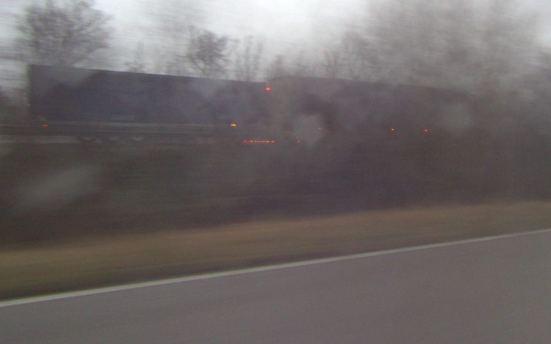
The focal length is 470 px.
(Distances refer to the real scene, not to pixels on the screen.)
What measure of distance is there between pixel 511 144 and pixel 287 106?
7419 millimetres

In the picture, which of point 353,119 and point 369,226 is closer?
point 369,226

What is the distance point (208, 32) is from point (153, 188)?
4.46m

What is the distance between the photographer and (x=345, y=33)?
1390cm

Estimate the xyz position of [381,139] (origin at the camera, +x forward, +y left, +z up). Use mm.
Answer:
(12352, -2813, 828)

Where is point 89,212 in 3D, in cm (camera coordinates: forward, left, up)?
(921, 345, -71)

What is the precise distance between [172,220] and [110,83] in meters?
4.99

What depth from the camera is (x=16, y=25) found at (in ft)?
38.6

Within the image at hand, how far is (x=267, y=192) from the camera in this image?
11564 millimetres

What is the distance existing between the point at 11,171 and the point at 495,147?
12.7 metres

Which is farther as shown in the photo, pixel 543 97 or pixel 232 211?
pixel 543 97

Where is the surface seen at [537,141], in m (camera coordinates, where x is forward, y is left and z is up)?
(14.98, -8.66, 0.94)

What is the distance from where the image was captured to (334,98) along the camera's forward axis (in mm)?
12221

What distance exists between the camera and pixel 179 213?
34.4 feet

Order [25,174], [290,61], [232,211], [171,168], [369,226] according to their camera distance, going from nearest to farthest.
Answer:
1. [369,226]
2. [25,174]
3. [232,211]
4. [290,61]
5. [171,168]

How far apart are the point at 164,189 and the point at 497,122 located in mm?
10464

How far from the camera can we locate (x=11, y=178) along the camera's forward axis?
8.93 m

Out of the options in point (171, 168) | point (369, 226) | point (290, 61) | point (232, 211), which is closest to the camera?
point (369, 226)

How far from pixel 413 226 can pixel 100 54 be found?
9.69 m

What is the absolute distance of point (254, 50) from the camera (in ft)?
46.0

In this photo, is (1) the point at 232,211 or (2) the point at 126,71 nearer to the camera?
(1) the point at 232,211

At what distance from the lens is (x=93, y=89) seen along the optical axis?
13587 millimetres

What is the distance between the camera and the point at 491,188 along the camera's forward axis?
14035 millimetres
